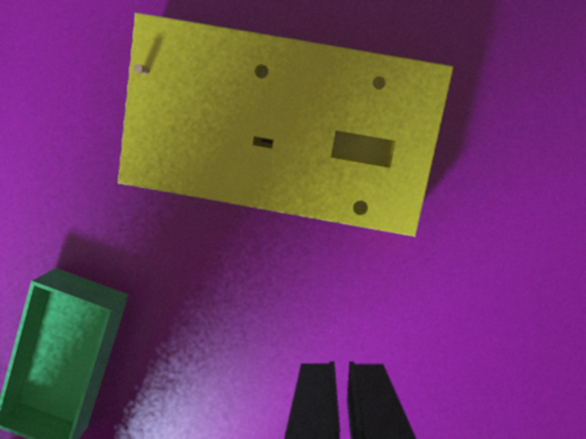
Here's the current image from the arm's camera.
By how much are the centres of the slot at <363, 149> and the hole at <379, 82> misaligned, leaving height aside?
1.3 inches

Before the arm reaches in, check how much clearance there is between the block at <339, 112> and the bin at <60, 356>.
3.0 inches

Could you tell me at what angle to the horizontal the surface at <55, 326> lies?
0°

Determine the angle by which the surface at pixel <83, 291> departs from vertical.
0°

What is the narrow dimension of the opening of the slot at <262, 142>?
0.2 inches

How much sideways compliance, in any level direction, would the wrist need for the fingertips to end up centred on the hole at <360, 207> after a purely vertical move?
0.8 inches

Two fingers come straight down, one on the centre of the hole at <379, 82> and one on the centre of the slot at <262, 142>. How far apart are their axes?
2.6 inches

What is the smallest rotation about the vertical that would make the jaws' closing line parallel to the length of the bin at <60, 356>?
70°

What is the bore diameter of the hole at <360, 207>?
0.3 inches

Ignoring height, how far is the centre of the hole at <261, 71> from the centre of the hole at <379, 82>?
2.3 inches

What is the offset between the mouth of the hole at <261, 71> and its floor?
0.4 inches

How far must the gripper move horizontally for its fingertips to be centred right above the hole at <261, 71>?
3.6 inches

